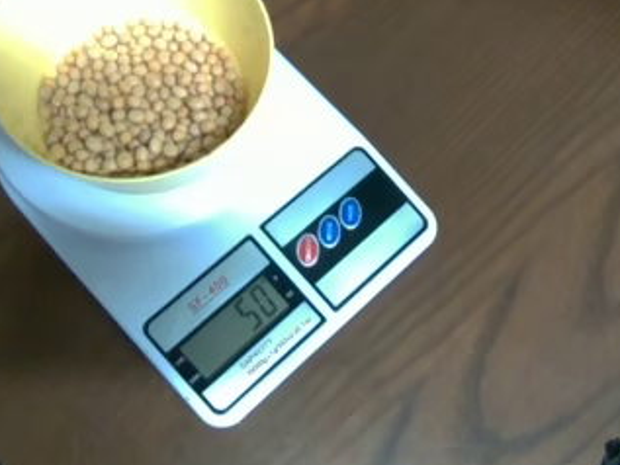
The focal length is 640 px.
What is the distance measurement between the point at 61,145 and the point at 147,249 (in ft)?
0.196

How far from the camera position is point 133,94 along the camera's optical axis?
29.3cm

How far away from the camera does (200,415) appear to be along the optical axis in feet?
0.932

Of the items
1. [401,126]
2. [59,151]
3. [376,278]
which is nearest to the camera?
[59,151]

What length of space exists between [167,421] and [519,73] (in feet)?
0.908

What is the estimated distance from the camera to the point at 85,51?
30.3cm

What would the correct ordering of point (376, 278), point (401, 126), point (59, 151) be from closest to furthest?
point (59, 151), point (376, 278), point (401, 126)

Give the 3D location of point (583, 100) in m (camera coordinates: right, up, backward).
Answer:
(0.160, 0.077, -0.376)

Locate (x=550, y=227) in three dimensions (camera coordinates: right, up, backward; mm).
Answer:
(131, 2, -347)

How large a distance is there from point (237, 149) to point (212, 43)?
52mm

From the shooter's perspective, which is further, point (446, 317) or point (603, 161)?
point (603, 161)

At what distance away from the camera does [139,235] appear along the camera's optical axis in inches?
11.65

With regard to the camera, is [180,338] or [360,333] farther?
[360,333]

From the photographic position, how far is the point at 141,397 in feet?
0.981

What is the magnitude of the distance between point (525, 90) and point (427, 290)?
138 millimetres

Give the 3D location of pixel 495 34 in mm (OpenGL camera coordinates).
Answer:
(111, 118, -386)

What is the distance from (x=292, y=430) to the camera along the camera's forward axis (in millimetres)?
299

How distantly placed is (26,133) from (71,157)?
0.065ft

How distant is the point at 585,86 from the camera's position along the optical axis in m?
0.379

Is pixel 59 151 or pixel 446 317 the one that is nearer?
pixel 59 151

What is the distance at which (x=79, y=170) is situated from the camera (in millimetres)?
272

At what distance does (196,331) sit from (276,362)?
40mm

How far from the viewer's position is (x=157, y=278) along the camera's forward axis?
0.296 m
